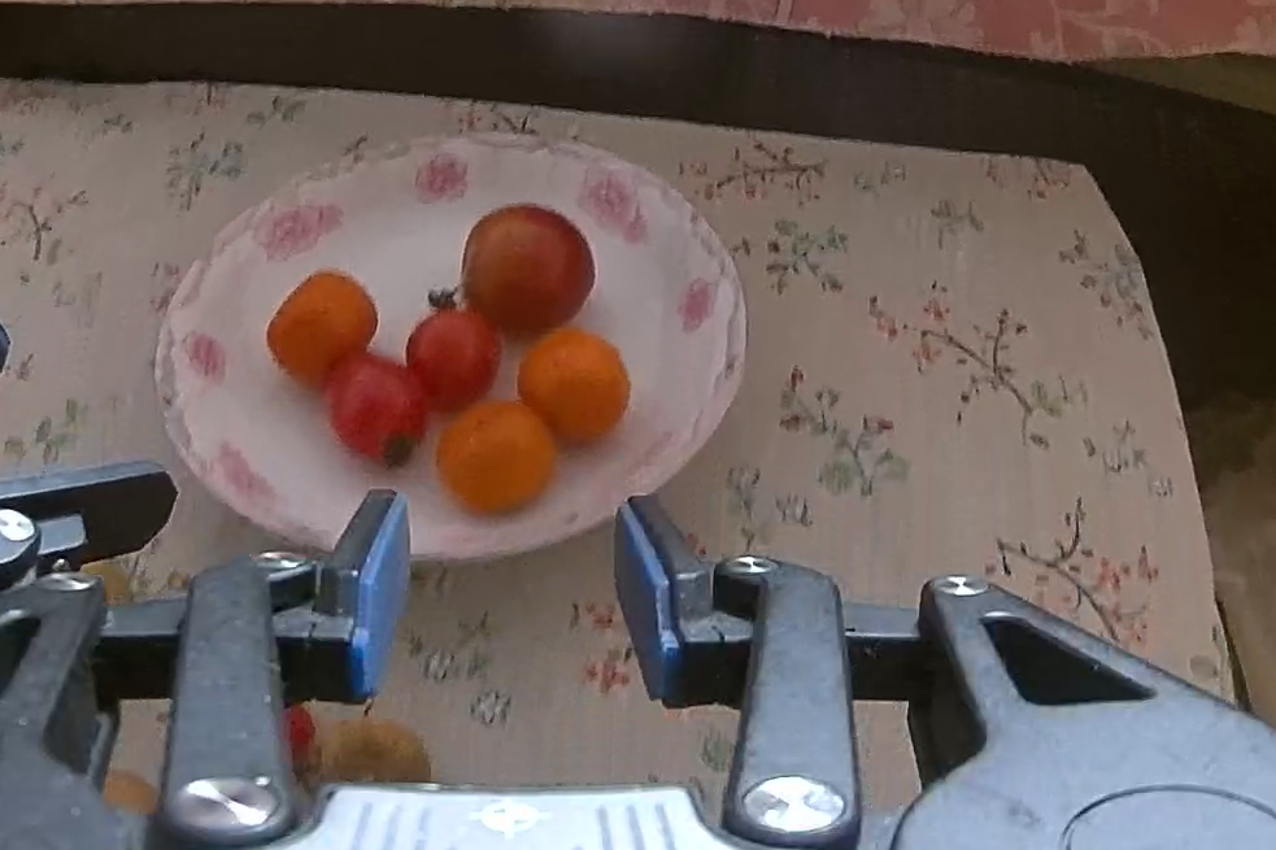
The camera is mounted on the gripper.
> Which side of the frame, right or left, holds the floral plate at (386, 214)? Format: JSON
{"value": "left"}
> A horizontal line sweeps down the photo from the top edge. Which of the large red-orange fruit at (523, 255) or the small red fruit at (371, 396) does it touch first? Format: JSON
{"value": "the large red-orange fruit"}
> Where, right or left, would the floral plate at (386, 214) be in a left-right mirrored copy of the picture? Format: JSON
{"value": "right"}
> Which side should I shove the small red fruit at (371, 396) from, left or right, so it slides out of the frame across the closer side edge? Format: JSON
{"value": "right"}
